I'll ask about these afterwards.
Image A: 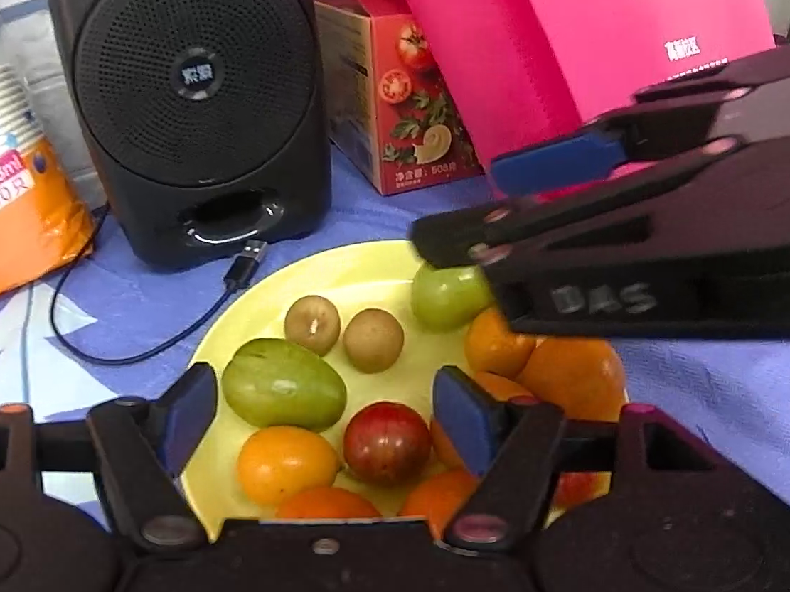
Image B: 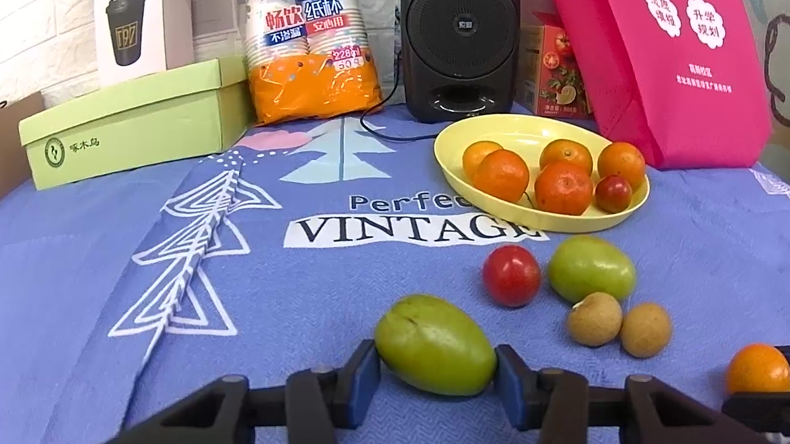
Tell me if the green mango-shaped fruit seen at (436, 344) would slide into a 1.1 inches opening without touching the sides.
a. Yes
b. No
b. No
